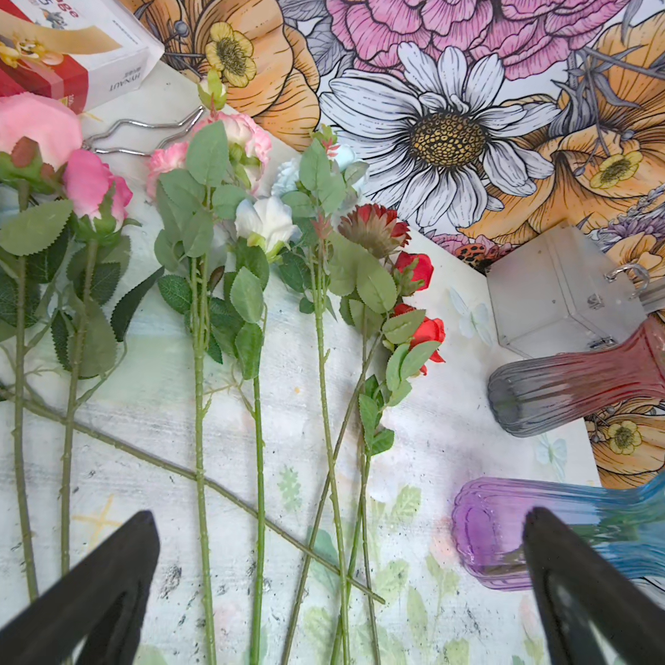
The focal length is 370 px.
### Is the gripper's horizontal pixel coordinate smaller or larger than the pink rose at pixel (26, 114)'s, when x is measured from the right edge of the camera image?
Smaller.

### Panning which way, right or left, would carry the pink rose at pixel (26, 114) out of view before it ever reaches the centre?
Right.

